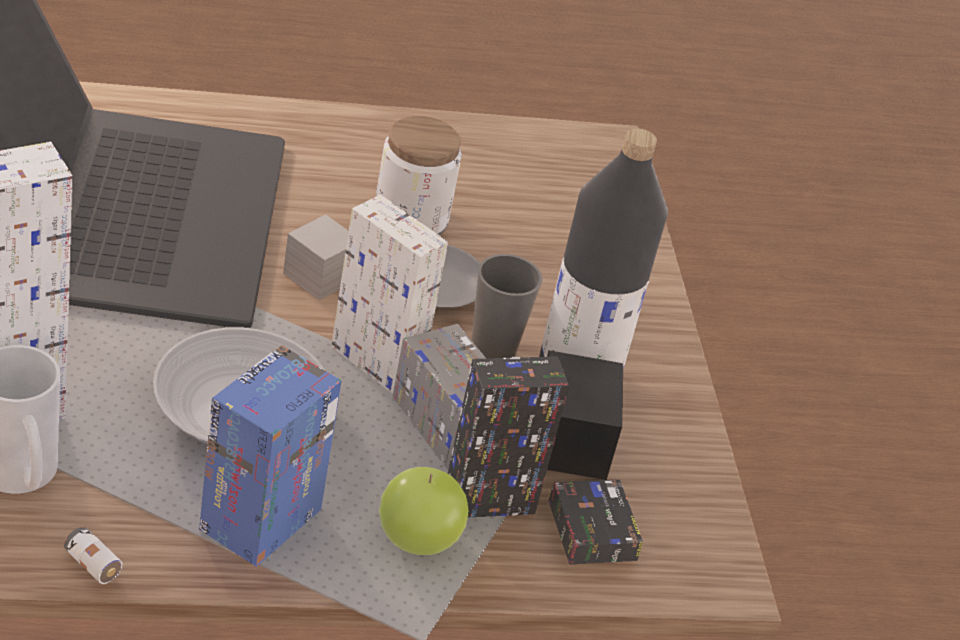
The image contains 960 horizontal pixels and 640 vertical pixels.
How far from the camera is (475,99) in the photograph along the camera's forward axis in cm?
384.3

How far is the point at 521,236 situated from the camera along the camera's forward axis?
6.926 feet

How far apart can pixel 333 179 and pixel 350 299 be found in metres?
0.317

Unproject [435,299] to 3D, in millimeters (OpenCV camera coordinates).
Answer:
(-44, -20, 1823)

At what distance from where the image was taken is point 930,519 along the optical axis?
10.170 feet

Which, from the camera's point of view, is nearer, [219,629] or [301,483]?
[301,483]

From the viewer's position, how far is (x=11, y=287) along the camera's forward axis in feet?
5.345

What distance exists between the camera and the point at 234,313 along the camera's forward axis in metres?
1.906

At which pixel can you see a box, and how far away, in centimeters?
[386,287], 180.7 centimeters

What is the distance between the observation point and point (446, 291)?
6.584 feet

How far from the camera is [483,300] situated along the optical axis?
186.9cm

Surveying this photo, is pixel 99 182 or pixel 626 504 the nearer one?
pixel 626 504

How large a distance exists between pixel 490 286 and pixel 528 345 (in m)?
0.135

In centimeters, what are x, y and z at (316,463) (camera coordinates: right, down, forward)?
(-14.7, 12.9, 166.9)

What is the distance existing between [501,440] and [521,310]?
0.696ft

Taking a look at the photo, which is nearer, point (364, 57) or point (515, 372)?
point (515, 372)

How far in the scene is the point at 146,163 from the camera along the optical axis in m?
2.075

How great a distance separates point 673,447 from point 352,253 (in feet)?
1.252
